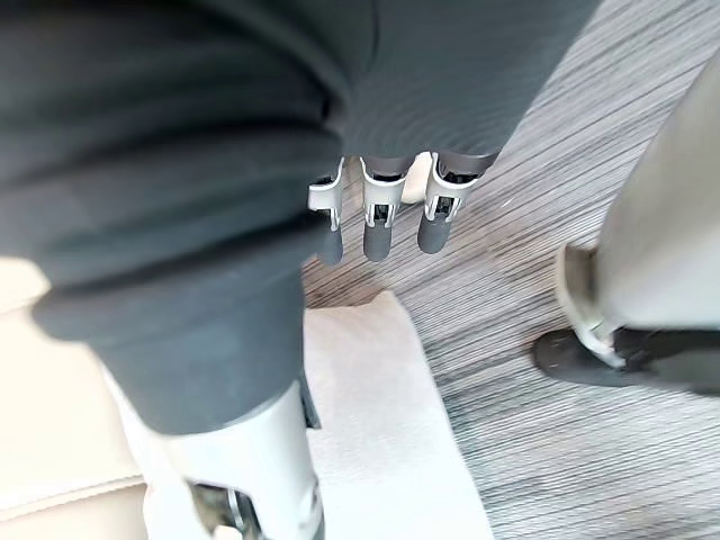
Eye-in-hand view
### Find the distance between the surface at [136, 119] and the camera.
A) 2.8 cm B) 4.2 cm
B)

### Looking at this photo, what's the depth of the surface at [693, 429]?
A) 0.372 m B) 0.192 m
A)

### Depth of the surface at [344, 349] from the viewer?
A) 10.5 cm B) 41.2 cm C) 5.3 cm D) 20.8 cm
B)

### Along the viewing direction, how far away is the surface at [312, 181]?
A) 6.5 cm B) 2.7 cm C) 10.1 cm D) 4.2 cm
A)

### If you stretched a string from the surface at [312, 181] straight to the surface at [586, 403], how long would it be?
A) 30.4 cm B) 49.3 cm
B)

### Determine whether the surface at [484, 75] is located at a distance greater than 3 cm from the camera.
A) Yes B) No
A)

